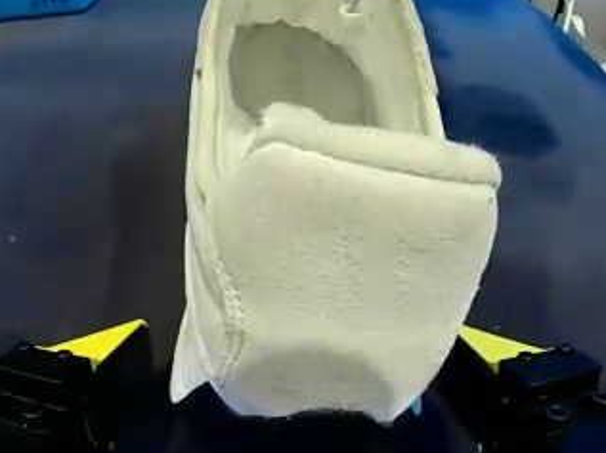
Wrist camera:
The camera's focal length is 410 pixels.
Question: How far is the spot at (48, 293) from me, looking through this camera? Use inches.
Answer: 6.1 inches

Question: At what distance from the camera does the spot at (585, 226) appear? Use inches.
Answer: 8.4 inches

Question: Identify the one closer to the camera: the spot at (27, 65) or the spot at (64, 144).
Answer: the spot at (64, 144)

